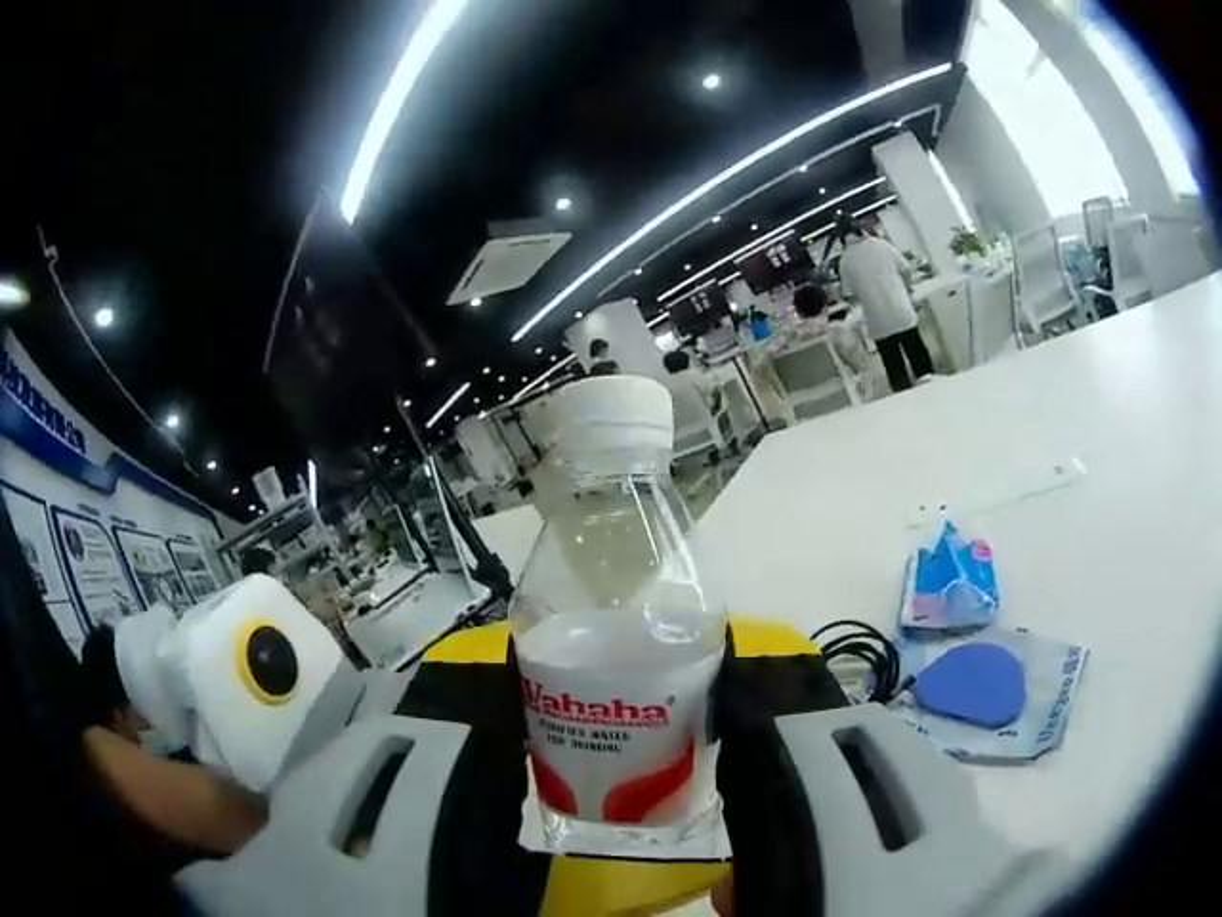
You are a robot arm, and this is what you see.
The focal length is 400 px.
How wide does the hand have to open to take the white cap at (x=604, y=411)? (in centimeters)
1.8cm.
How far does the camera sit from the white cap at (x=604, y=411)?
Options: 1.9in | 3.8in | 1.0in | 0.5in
3.8in
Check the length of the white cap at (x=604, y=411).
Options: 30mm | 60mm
30mm
